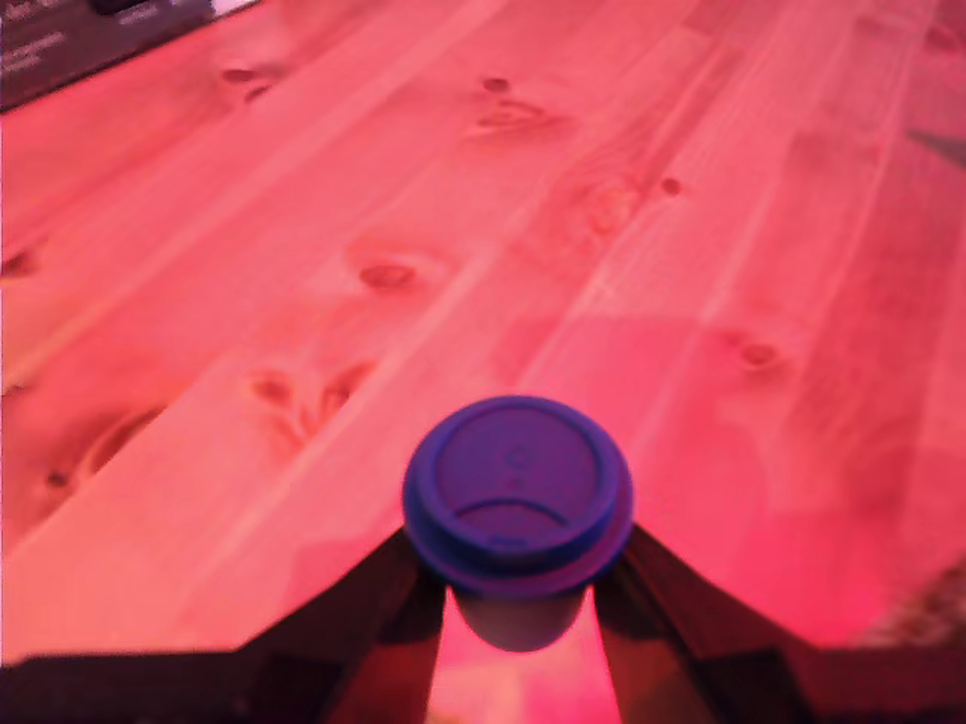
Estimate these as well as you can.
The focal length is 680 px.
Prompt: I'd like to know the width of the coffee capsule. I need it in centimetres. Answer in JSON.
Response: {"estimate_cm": 3.5}

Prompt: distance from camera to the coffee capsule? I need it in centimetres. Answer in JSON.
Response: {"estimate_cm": 10.1}

